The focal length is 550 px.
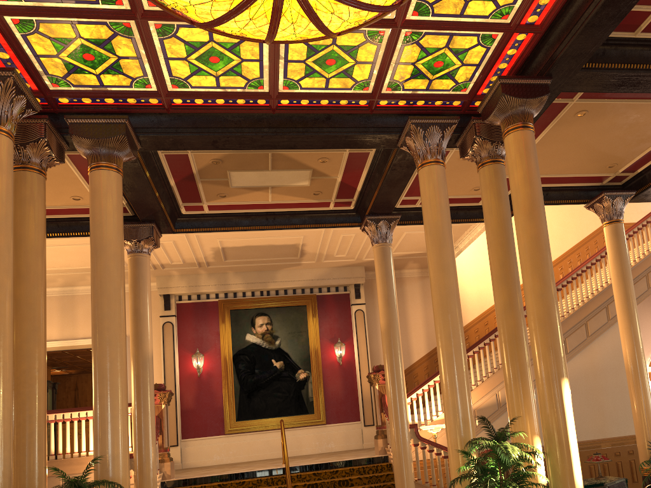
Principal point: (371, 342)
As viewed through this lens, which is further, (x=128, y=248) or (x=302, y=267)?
(x=302, y=267)

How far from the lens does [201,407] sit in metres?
13.8

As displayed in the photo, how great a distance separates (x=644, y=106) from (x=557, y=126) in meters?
1.18

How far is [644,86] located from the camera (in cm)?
675

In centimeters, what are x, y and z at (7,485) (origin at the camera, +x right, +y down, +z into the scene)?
(-325, 130, 500)

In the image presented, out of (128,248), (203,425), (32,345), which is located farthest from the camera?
(203,425)

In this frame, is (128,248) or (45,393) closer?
(45,393)

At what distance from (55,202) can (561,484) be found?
8.64 metres

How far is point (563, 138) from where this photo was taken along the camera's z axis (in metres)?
8.52

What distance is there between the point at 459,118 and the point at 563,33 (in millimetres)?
1525

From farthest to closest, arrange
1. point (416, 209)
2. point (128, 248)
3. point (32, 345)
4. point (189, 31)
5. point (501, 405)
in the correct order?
point (501, 405), point (416, 209), point (128, 248), point (32, 345), point (189, 31)

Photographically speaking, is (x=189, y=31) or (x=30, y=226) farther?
(x=30, y=226)

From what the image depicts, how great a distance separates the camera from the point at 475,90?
690 centimetres

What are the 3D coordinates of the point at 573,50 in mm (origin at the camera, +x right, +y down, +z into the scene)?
(2151, -3131, 5926)

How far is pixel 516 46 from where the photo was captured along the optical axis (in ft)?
20.4

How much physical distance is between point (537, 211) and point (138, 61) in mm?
4613

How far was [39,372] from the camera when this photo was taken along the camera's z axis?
5.90m

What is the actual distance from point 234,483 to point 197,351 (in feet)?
16.3

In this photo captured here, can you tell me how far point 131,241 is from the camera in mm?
9243

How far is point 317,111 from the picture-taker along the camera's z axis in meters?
6.99

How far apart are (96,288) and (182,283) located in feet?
26.2

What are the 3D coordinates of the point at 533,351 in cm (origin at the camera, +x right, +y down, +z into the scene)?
(183, 10, 613)

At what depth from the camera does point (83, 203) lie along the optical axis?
357 inches
